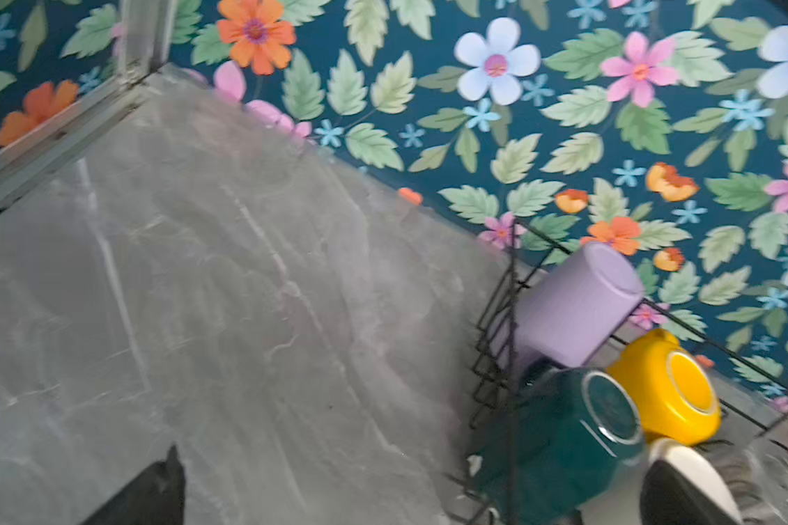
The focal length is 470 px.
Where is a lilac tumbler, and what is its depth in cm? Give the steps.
Pixel: (577, 306)
Edge pixels: (514, 361), (631, 265)
Span in the image = √((631 - 514)² + (361 - 265)²) = 151 px
True span ≈ 12.7 cm
Depth = focal length × true span / span in the image = 470 × 12.7 / 151 = 39.5 cm
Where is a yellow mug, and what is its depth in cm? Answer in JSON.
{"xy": [660, 375], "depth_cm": 38.2}
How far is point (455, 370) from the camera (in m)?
0.445
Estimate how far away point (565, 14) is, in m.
0.466
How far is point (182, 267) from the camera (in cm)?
37.7
